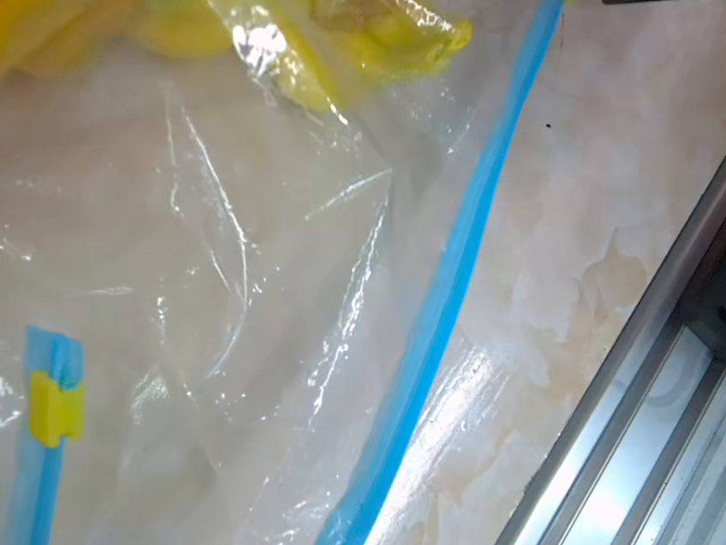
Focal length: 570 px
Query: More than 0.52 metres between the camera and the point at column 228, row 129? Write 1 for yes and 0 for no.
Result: 0
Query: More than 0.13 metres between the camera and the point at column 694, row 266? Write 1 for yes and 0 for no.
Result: 1
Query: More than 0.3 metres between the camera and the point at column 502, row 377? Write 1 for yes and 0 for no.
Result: 0
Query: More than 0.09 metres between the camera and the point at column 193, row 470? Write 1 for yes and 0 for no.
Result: 1
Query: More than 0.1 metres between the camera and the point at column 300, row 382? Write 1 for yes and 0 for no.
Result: 1
